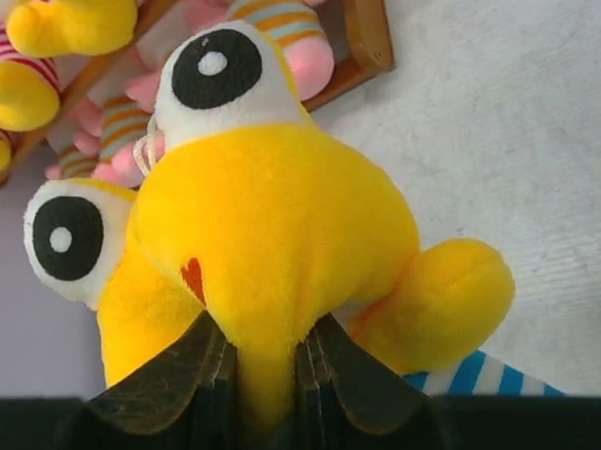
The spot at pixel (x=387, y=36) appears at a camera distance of 42.1 cm.
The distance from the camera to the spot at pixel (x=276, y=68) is 14.0 cm.
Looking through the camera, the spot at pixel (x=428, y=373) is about 13.9 cm away.
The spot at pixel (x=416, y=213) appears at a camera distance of 39.5 cm.
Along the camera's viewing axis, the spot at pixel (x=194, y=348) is 10.1 cm out.
